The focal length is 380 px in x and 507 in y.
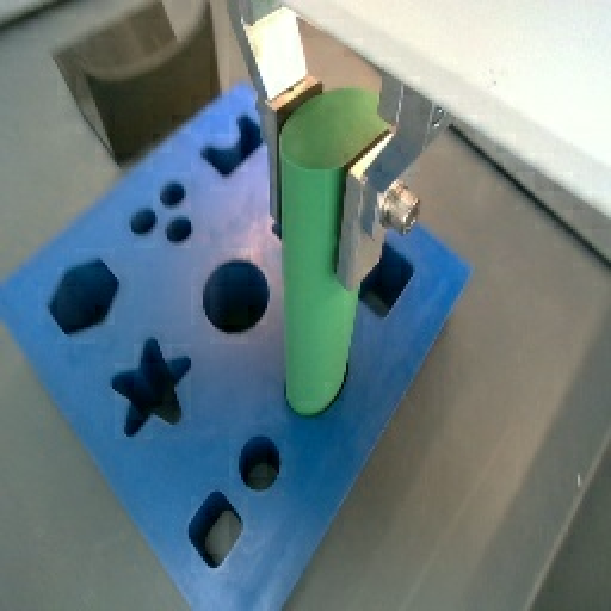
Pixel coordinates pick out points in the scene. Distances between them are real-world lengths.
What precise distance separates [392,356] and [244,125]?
7.62 inches

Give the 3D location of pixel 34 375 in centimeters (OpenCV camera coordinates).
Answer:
(-19.2, 3.7, 26.9)

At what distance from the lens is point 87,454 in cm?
24.9

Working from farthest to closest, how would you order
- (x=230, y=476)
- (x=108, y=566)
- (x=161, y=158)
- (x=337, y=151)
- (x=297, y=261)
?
(x=161, y=158), (x=108, y=566), (x=230, y=476), (x=297, y=261), (x=337, y=151)

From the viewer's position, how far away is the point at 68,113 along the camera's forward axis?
1.240 feet

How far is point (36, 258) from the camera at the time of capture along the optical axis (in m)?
0.249

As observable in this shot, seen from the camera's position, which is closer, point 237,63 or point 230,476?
point 230,476

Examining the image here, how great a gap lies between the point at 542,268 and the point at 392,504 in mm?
212

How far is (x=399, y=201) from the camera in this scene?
0.108 metres

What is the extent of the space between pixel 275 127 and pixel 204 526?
0.170 meters

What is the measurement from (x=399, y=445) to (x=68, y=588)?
0.713 feet

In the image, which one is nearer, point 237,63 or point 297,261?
point 297,261

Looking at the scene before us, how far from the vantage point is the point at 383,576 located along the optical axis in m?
0.228

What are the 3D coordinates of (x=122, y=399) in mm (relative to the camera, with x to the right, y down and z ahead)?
(-101, 39, 214)

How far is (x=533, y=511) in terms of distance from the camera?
0.246 m

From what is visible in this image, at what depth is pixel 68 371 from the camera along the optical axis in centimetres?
21.9

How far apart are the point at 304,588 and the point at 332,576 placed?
0.018m

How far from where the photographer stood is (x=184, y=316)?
0.776 ft

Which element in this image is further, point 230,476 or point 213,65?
point 213,65

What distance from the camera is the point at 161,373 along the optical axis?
0.821ft

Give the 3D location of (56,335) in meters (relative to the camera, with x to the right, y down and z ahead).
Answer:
(-0.148, 0.012, 0.227)

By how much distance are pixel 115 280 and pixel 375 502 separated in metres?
0.206

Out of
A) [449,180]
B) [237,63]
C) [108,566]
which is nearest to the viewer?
[108,566]
